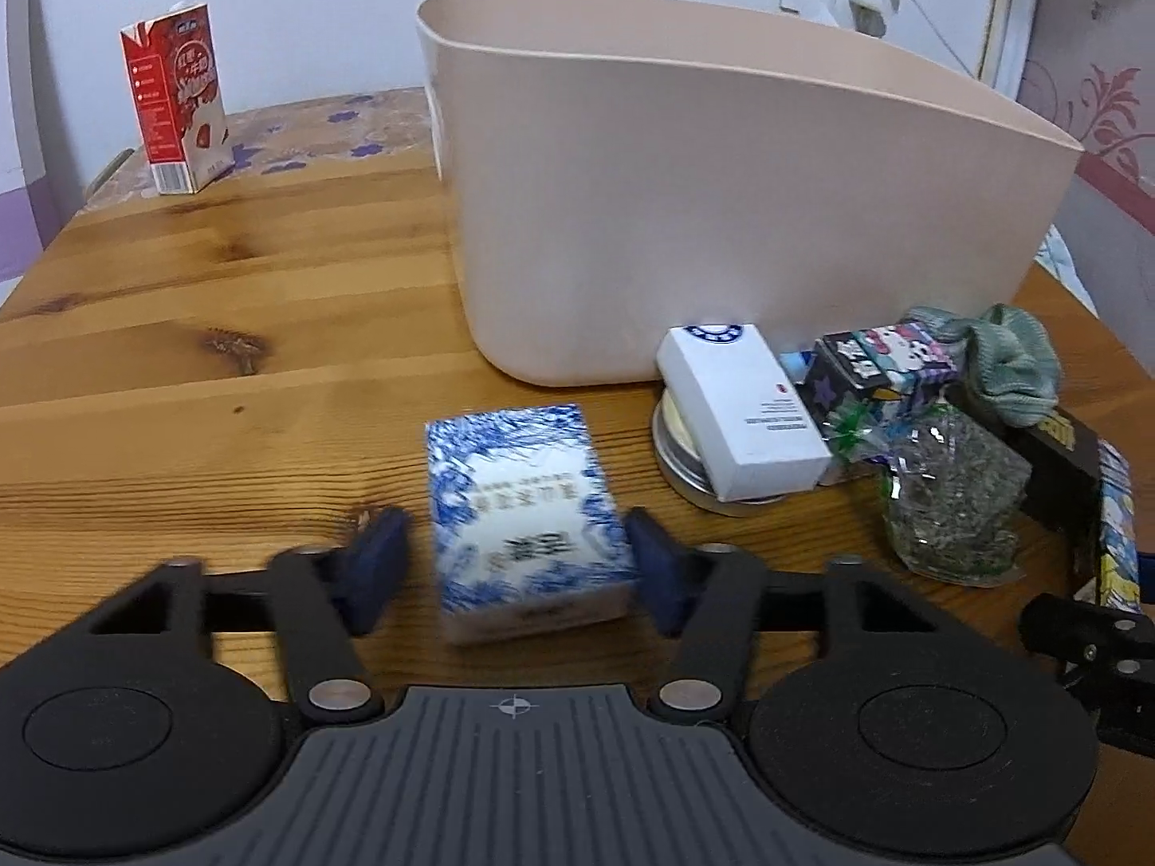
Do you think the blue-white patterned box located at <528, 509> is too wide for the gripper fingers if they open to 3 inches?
nope
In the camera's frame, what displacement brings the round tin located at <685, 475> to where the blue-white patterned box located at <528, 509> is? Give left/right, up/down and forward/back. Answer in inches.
1.8 inches to the left, then 0.1 inches down, then 1.1 inches back
